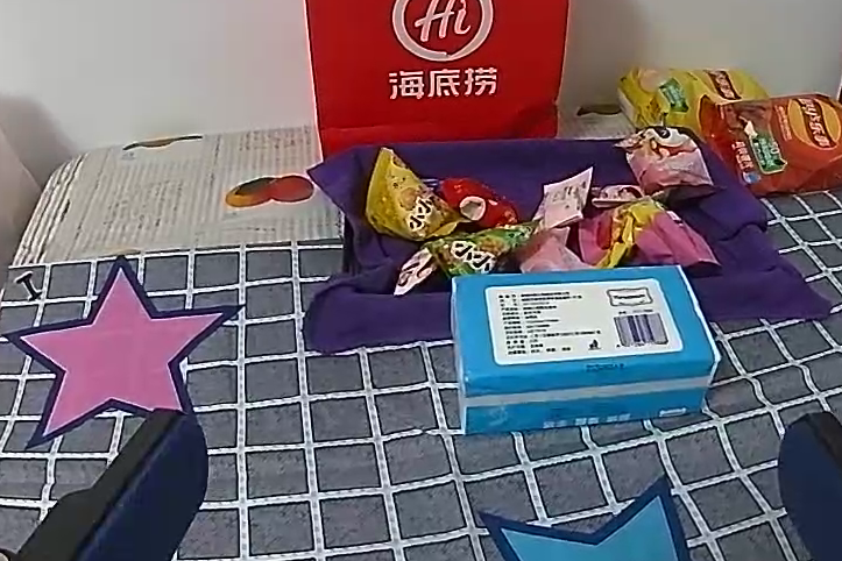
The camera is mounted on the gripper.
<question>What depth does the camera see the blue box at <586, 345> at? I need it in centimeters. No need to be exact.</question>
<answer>41 cm</answer>
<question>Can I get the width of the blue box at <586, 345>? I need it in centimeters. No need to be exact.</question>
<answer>10 cm</answer>
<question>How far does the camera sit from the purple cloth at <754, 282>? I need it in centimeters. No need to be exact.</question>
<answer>50 cm</answer>
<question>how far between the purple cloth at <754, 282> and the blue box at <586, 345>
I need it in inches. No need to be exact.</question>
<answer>7 in</answer>
